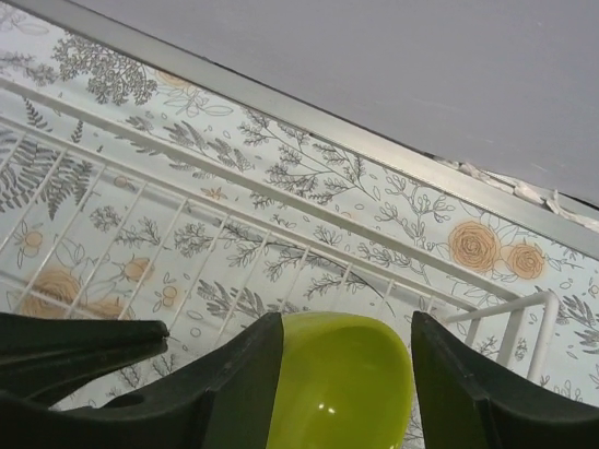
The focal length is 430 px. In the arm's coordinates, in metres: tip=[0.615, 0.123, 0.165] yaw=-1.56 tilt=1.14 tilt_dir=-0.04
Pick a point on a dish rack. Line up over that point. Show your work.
Dish rack: pixel (154, 284)
Spot straight below the gripper: (336, 335)
Offset right in the picture ≈ -0.116 m
Offset up in the picture ≈ 0.043 m
Picture right, in the arm's axes = (cos(yaw), sin(yaw)) = (cos(-1.56), sin(-1.56)) = (0.011, -1.000)
Picture up, in the arm's axes = (-sin(yaw), cos(yaw)) = (1.000, 0.011)
Move = offset right × picture right + offset up × picture up = -0.116 × (0.011, -1.000) + 0.043 × (1.000, 0.011) = (0.042, 0.116) m
New position = tip + move = (0.615, 0.123) + (0.042, 0.116) = (0.657, 0.239) m
Distance to move = √(0.042² + 0.116²) = 0.123 m
Lined up to begin with (within 0.02 m)? 0.123 ≥ 0.02, so no
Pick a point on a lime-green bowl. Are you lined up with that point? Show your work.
Lime-green bowl: pixel (341, 412)
Spot straight below the gripper: (336, 335)
Offset right in the picture ≈ 0.006 m
Offset up in the picture ≈ -0.034 m
Picture right, in the arm's axes = (cos(yaw), sin(yaw)) = (cos(-1.56), sin(-1.56)) = (0.011, -1.000)
Picture up, in the arm's axes = (-sin(yaw), cos(yaw)) = (1.000, 0.011)
Move = offset right × picture right + offset up × picture up = 0.006 × (0.011, -1.000) + (-0.034) × (1.000, 0.011) = (-0.034, -0.006) m
New position = tip + move = (0.615, 0.123) + (-0.034, -0.006) = (0.581, 0.117) m
Distance to move = √((-0.034)² + (-0.006)²) = 0.035 m
Lined up (within 0.02 m)? 0.035 ≥ 0.02, so no
